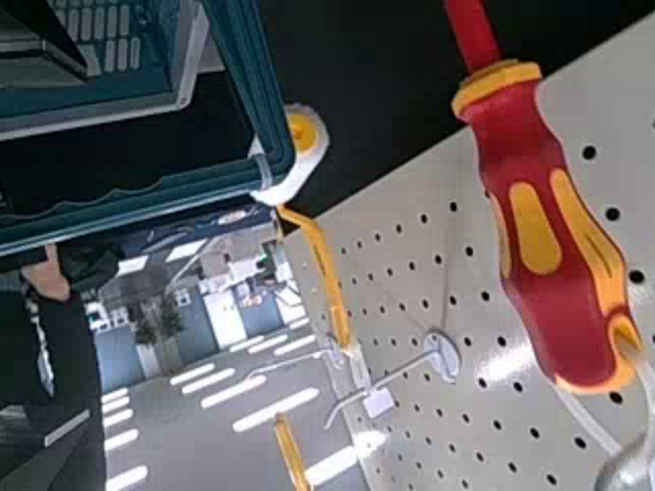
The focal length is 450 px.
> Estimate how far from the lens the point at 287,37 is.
The z-distance from the camera to the point at 287,37 is 42.1 centimetres.
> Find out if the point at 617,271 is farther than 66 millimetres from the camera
Yes
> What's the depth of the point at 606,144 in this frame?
Relative to the camera, the point at 606,144 sits at a depth of 19.5 centimetres.
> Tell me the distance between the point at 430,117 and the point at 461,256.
distance from the point at 430,117 to the point at 461,256 is roughly 9.2 centimetres
